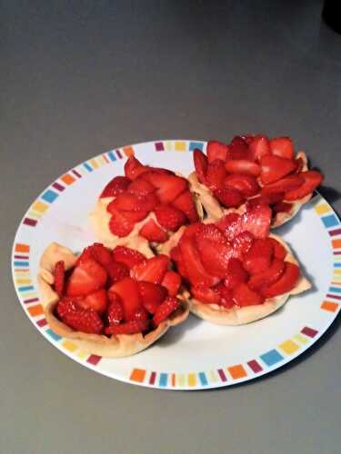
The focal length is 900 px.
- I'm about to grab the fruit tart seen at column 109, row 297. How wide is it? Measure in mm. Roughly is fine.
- 99mm
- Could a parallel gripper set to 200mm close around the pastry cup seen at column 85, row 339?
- Yes
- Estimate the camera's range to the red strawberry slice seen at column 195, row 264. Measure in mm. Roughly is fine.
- 625mm
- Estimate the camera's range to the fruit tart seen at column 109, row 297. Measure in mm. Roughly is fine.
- 593mm
